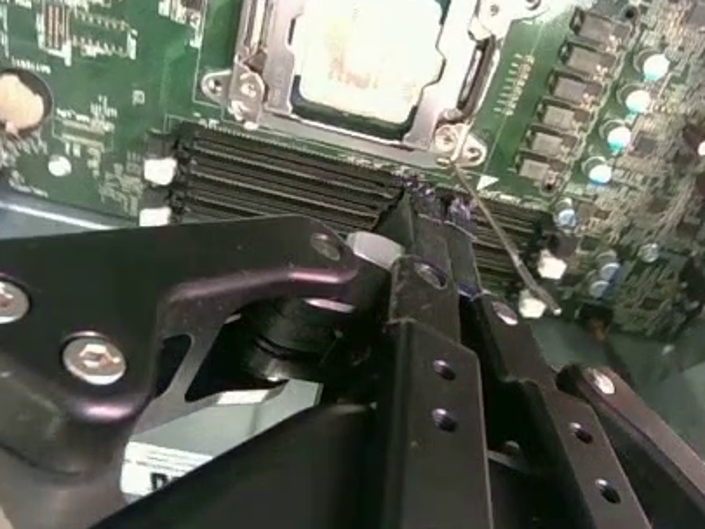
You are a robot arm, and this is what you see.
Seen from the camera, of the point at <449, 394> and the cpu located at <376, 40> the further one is the cpu located at <376, 40>.
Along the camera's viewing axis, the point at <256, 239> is 103 millimetres out.
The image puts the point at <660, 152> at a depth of 245 millimetres.
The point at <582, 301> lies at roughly 285 millimetres from the camera.
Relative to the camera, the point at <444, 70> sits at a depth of 225 millimetres.
